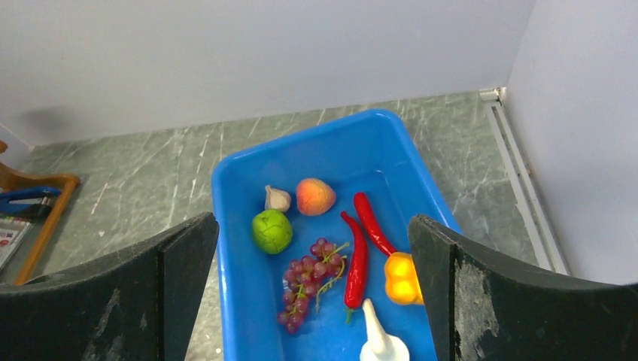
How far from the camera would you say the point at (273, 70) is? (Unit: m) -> ~0.653 metres
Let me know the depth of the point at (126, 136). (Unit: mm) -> ~799 millimetres
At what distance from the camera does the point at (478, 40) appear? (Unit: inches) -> ~23.3 inches
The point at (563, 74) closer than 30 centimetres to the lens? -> nope
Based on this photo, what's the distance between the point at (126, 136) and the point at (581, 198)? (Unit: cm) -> ~92.9 centimetres
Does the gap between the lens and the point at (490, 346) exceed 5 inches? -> nope
